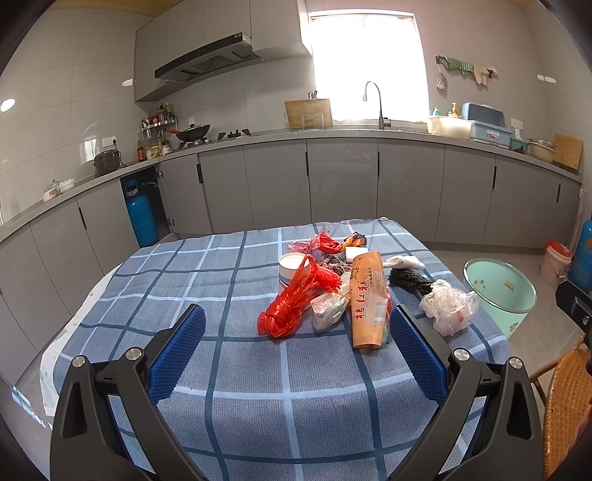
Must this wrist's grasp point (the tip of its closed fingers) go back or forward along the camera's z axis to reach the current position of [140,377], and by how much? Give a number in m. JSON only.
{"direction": "back", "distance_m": 0.076}

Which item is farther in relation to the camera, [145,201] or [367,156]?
[145,201]

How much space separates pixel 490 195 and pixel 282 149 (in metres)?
1.420

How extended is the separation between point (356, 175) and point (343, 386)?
1.253 m

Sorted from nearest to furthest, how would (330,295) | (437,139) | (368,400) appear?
1. (368,400)
2. (330,295)
3. (437,139)

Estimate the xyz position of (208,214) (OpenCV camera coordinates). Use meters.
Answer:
(-0.697, -0.228, 1.712)

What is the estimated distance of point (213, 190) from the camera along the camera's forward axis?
63.25 inches

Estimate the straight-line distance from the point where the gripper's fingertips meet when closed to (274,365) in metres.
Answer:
0.212

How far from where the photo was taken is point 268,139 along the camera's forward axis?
1.328m

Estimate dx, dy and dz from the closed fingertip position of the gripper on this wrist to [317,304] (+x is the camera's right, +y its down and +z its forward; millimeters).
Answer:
(32, 58, 206)

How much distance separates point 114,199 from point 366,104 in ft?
6.703

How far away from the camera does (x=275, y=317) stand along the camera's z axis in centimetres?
32.0

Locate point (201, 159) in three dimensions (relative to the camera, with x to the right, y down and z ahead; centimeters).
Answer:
(-70.1, -61.7, 150.7)

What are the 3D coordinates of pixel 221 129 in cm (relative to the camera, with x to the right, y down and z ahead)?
(-71.9, -109.1, 191.6)

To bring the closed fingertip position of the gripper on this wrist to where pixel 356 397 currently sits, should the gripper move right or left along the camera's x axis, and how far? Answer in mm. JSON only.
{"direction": "right", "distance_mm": 75}

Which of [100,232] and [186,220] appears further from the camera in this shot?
[186,220]

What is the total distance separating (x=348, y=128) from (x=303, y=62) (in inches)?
27.84

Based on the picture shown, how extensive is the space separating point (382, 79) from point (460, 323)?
6.185 ft

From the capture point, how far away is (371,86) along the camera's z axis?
1.416 metres

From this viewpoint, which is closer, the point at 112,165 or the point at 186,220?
the point at 112,165

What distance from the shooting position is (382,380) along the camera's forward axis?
0.244 m

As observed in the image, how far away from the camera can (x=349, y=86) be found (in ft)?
4.902

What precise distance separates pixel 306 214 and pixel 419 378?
1464 millimetres

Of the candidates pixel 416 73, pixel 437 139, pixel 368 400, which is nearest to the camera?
pixel 368 400

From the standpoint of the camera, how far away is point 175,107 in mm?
1892

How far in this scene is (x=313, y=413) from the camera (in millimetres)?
220

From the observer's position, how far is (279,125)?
1785mm
